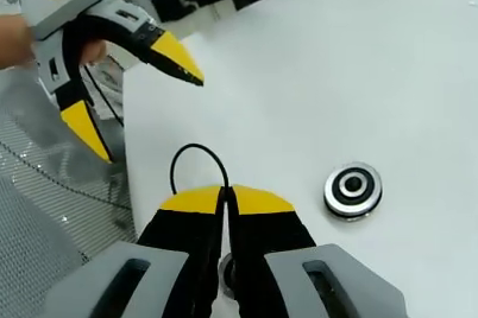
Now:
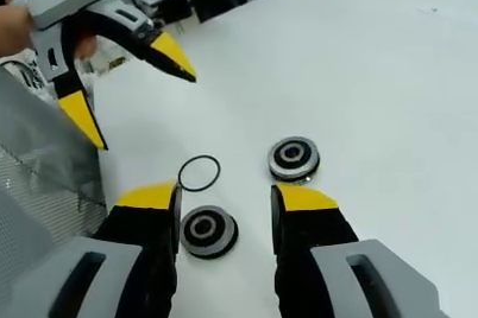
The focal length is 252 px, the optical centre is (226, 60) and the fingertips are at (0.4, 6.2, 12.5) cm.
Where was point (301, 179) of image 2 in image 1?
[360, 215]
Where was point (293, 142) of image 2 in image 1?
[353, 171]
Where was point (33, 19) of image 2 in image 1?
[31, 30]
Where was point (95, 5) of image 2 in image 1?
[95, 7]
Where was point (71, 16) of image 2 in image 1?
[71, 21]
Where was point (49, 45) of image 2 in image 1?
[50, 55]
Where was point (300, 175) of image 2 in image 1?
[361, 211]
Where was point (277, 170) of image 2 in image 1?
[335, 205]
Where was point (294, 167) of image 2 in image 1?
[355, 203]
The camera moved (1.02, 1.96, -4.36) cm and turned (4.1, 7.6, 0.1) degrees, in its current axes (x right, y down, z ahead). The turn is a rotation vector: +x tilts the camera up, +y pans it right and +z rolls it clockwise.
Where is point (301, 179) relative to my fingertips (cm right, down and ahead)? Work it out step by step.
In image 1: (360, 215)
Lens distortion: too large to triangulate
Depth by eye ≈ 17.4 cm
Right of the camera ≈ 5.8 cm
Down from the camera ≈ 9.3 cm
Offset = (right, down, depth) - fingertips = (5.8, 9.3, 17.4) - (0.4, 6.2, 12.5) = (5.4, 3.1, 4.9) cm
If I closed now, would that point be between the fingertips? no
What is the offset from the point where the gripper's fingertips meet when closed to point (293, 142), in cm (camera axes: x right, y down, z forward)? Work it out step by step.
In image 1: (353, 171)
Lens distortion: too large to triangulate
Depth by eye ≈ 19.7 cm
Right of the camera ≈ 5.6 cm
Down from the camera ≈ 6.9 cm
Offset = (right, down, depth) - fingertips = (5.6, 6.9, 19.7) - (0.4, 6.2, 12.5) = (5.2, 0.7, 7.2) cm
If I closed now, would that point be between the fingertips? no
